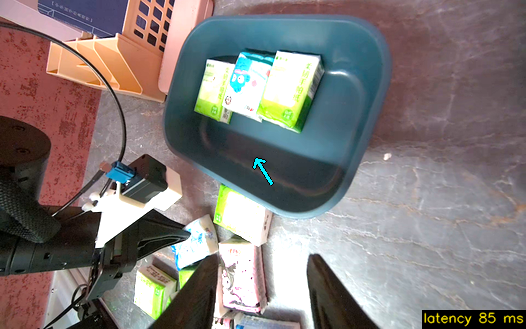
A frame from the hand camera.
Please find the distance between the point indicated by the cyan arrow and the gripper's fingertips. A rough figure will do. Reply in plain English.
The separation between the fingertips and the point indicated by the cyan arrow measures 16 centimeters.

